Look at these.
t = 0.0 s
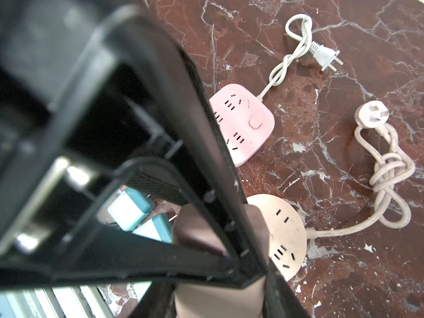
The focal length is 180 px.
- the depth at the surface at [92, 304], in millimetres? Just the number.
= 237
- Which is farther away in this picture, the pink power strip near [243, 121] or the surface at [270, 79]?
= surface at [270, 79]
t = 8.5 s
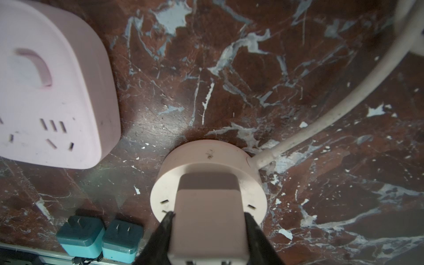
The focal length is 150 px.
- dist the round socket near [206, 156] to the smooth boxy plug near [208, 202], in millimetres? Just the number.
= 33
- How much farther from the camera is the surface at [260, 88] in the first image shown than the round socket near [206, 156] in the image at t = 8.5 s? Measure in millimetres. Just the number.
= 188
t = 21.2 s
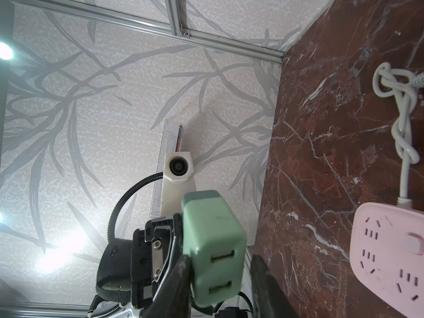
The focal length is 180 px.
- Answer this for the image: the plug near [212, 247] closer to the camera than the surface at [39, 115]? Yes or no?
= yes
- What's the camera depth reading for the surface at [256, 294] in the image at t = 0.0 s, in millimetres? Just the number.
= 73
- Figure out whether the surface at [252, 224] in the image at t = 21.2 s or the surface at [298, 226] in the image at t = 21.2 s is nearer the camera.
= surface at [298, 226] in the image at t = 21.2 s
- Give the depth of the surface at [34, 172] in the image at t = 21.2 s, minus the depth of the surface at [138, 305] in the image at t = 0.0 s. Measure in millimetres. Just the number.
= 611
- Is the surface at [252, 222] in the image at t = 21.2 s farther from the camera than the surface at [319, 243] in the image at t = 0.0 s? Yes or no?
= yes
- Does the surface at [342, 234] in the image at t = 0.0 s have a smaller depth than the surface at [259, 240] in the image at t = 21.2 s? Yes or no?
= yes
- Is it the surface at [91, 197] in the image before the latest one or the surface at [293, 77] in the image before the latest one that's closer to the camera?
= surface at [293, 77] in the image before the latest one
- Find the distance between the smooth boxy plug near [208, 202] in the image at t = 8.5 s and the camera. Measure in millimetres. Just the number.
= 87
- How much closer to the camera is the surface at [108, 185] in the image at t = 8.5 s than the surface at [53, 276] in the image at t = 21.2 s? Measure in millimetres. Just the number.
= 535
